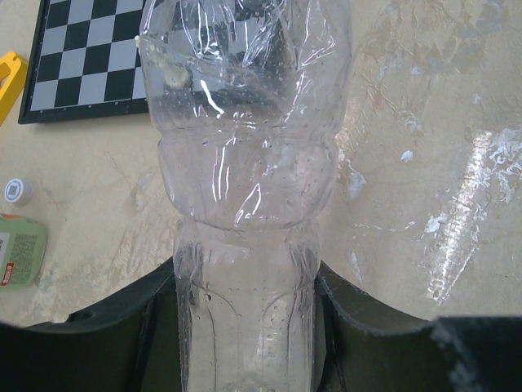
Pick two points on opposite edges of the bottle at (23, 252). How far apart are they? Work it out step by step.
Real size ≈ 7.5 cm
Edge pixels: (23, 217), (23, 287)
Apparent size = 287 - 217 = 70 px
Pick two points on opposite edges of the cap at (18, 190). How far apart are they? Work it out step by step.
Real size ≈ 3.0 cm
Edge pixels: (18, 179), (18, 205)
Apparent size = 205 - 179 = 26 px
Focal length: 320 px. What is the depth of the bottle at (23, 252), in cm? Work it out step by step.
Depth = focal length · real size / apparent size = 320 · 7.5 / 70 = 34.3 cm
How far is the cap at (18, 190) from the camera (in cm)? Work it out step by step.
Depth = focal length · real size / apparent size = 320 · 3.0 / 26 = 36.9 cm
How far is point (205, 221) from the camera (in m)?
0.084
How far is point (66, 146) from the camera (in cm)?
37.1
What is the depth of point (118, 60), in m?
0.344
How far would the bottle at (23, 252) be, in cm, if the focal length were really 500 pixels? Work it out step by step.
Depth = focal length · real size / apparent size = 500 · 7.5 / 70 = 53.6 cm
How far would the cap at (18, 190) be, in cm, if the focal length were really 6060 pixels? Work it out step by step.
Depth = focal length · real size / apparent size = 6060 · 3.0 / 26 = 699.2 cm
